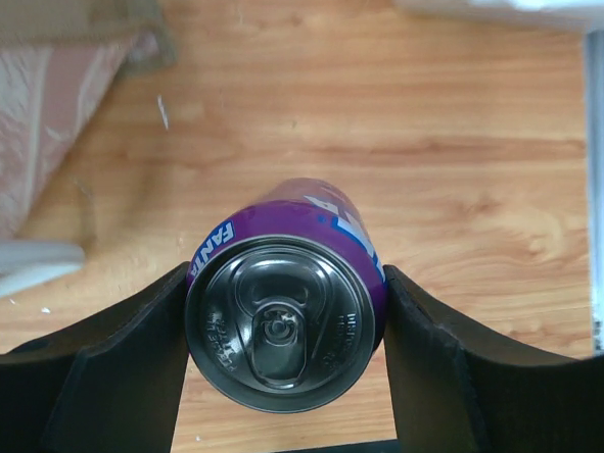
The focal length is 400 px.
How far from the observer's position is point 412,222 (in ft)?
1.13

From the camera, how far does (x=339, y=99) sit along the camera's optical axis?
33.6 cm

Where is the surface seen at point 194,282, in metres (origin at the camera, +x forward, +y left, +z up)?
(0.111, 0.030, -0.016)

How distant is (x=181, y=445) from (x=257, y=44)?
0.34 meters

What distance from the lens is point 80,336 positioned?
0.269 feet

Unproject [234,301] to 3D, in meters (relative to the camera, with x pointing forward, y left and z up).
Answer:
(0.112, 0.019, -0.021)

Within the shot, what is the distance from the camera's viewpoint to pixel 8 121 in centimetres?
21.1

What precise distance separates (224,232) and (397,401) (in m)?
0.07

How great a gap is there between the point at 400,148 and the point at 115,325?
29.7cm

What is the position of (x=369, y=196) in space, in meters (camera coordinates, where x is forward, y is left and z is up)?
(0.341, -0.058, 0.026)

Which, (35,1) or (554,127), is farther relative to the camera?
(554,127)

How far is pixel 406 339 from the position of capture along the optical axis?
0.10 metres

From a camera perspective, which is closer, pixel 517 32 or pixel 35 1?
pixel 35 1

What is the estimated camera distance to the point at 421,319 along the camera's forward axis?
3.66 inches

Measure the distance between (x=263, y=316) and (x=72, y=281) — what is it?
0.28 meters

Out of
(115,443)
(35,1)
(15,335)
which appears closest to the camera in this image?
(115,443)

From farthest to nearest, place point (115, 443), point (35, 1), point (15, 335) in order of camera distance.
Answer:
1. point (15, 335)
2. point (35, 1)
3. point (115, 443)

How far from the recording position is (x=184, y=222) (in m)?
0.33

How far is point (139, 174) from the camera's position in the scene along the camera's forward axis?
0.32 m

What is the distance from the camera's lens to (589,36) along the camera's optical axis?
1.165 feet

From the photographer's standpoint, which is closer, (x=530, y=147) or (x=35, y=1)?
(x=35, y=1)

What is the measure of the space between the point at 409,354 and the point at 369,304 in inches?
0.72

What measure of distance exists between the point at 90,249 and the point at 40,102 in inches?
5.37
